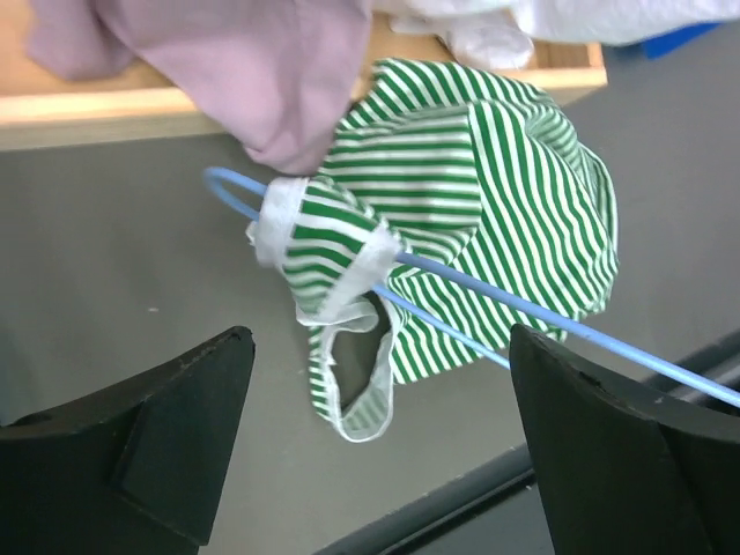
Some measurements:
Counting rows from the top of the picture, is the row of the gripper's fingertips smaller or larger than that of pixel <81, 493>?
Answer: Smaller
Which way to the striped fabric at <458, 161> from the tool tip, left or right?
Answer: Right
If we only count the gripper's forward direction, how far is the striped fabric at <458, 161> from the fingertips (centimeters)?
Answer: About 14.4 centimeters
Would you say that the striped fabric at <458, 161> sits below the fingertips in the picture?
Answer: No
